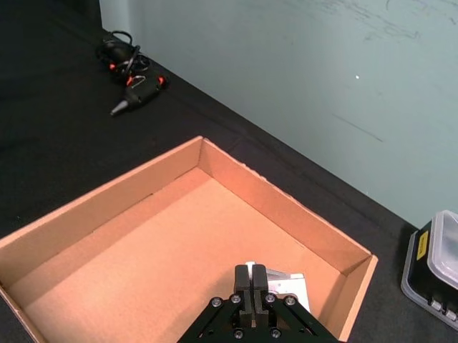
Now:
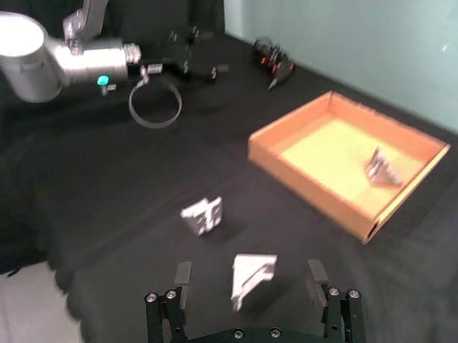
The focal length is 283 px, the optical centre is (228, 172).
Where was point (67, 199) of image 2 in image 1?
out of view
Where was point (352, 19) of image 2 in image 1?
[255, 27]
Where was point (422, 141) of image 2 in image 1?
[338, 236]
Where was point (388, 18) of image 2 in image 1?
[295, 33]
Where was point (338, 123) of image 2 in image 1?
[214, 186]
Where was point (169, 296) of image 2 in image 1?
on the gripper
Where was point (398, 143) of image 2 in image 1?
[301, 232]
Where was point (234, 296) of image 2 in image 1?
out of view
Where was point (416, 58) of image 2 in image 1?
[325, 85]
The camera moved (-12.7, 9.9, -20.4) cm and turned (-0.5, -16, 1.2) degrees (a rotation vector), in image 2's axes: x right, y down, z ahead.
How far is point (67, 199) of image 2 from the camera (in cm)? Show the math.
In image 1: out of view, so can't triangulate
Depth by eye: about 36.9 cm
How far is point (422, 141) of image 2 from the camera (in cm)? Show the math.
In image 1: (338, 236)
Lens distortion: small
Corrected for the turn = (338, 236) rotated by (0.5, 16, -1.2) degrees = (444, 240)
Parallax in y = 240 - 141 = 99 px
Pixels from centre = 240 - 172 = 68 px
Depth = (focal length * move down - pixels from centre * move ahead) / parallax = (283 * 9.9 - 68 * (-20.4)) / 99 = (2801.7 - (-1387.2)) / 99 = 4188.9 / 99 = 42.3 cm
